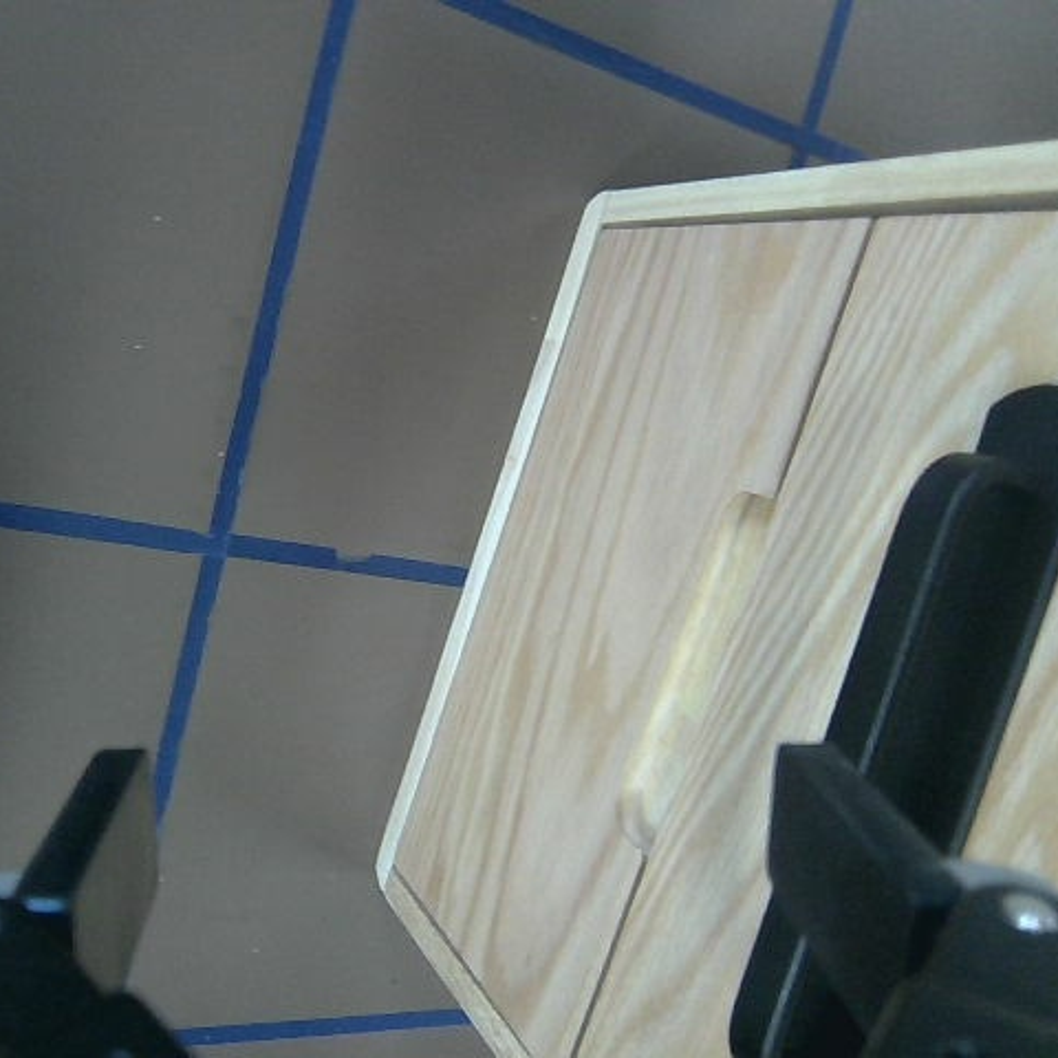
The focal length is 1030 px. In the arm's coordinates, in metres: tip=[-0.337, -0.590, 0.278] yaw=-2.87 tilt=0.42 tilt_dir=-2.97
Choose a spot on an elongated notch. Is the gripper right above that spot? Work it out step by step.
Elongated notch: pixel (728, 567)
Spot straight below the gripper: (143, 471)
Offset right in the picture ≈ 0.161 m
Offset up in the picture ≈ -0.020 m
Picture right, in the arm's axes = (cos(yaw), sin(yaw)) = (cos(-2.87), sin(-2.87)) = (-0.963, -0.268)
Picture up, in the arm's axes = (-sin(yaw), cos(yaw)) = (0.268, -0.963)
Move = offset right × picture right + offset up × picture up = 0.161 × (-0.963, -0.268) + (-0.020) × (0.268, -0.963) = (-0.160, -0.024) m
Target = tip + move = (-0.337, -0.590) + (-0.160, -0.024) = (-0.497, -0.614) m
Distance to move = √((-0.160)² + (-0.024)²) = 0.162 m
Lined up (within 0.02 m)? 0.162 ≥ 0.02, so no
